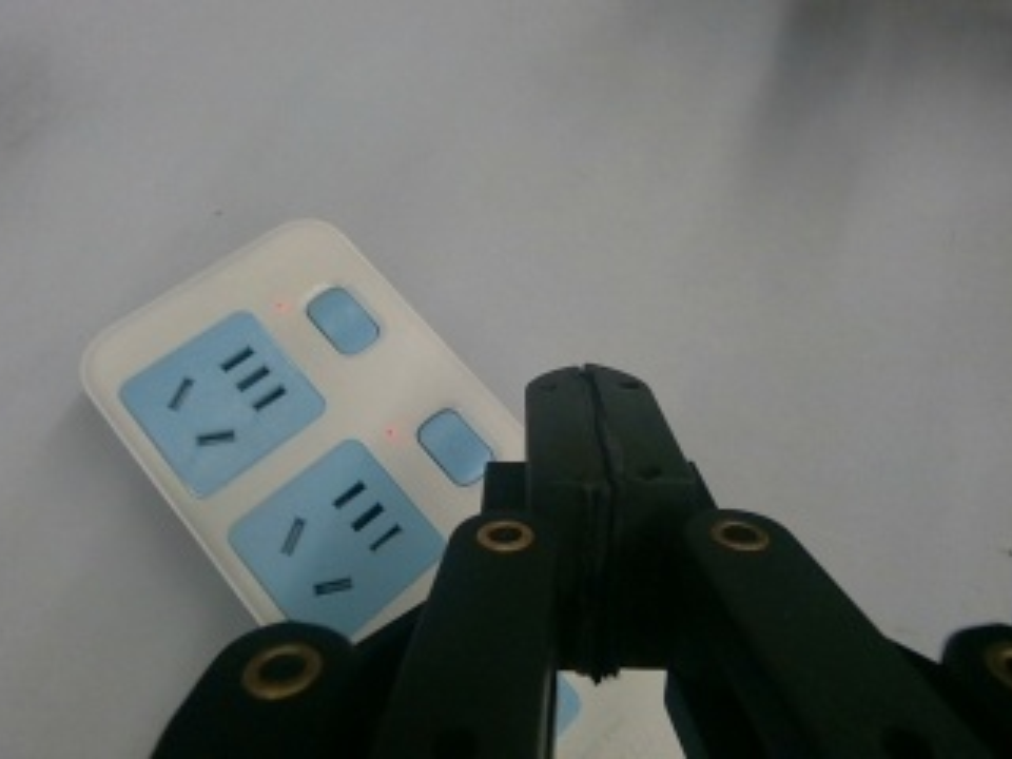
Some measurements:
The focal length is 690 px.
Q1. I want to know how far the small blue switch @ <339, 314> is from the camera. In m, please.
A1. 0.17 m

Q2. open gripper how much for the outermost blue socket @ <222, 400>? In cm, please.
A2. 3 cm

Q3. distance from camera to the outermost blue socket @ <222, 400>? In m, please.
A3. 0.16 m

